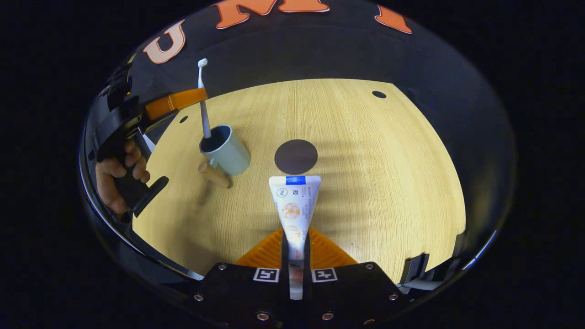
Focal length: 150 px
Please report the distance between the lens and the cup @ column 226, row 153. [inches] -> 8.8
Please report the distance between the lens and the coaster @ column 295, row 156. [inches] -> 11.2
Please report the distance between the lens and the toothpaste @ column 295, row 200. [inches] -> 4.7
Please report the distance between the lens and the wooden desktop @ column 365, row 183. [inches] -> 9.2
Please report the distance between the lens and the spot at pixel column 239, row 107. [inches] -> 17.3
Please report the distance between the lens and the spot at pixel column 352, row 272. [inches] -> 2.4
